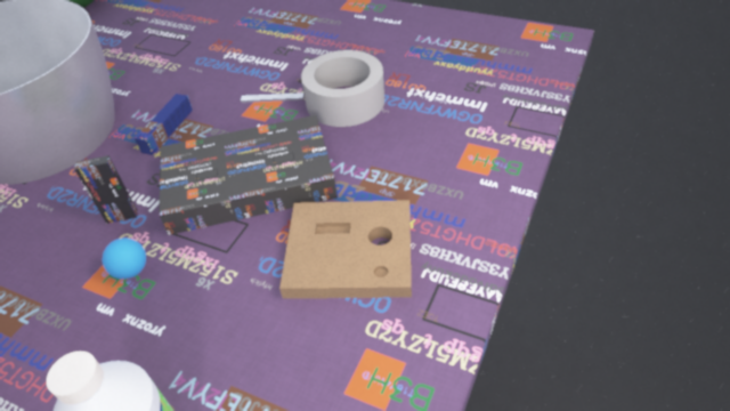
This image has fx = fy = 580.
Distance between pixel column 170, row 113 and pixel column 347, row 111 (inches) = 9.4
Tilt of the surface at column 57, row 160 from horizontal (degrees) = 74
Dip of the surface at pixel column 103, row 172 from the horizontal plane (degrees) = 90
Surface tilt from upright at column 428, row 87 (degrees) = 90
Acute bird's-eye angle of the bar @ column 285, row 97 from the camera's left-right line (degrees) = 2
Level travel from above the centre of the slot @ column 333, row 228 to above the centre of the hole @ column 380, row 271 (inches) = 3.1
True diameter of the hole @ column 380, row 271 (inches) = 0.6
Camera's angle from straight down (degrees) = 44
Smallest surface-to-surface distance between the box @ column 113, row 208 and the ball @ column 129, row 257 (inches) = 2.3
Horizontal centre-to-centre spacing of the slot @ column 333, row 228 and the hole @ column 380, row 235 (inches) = 2.1
